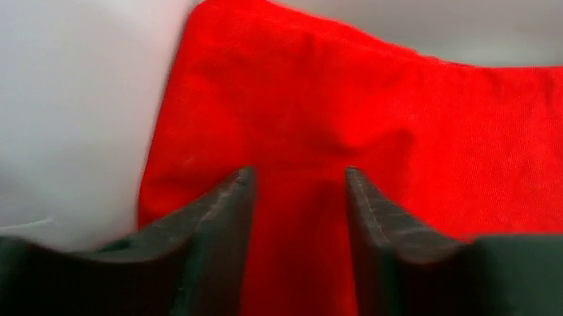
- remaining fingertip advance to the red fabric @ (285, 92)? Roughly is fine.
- 3 cm along the approach axis.
